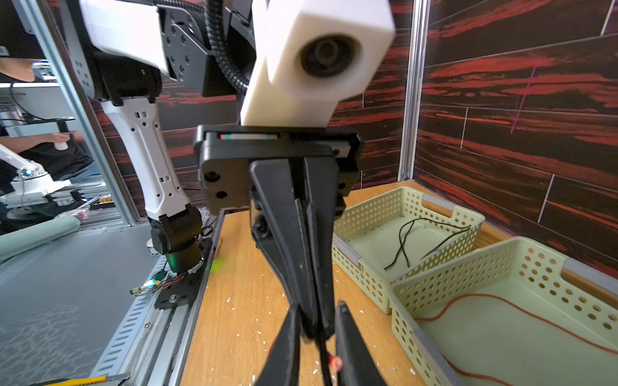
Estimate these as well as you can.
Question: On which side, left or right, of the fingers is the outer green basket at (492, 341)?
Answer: right

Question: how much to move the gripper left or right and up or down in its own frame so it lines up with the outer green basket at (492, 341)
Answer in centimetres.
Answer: right by 25.9 cm; down by 23.7 cm

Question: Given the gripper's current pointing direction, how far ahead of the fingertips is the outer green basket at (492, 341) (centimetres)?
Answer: about 12.3 cm

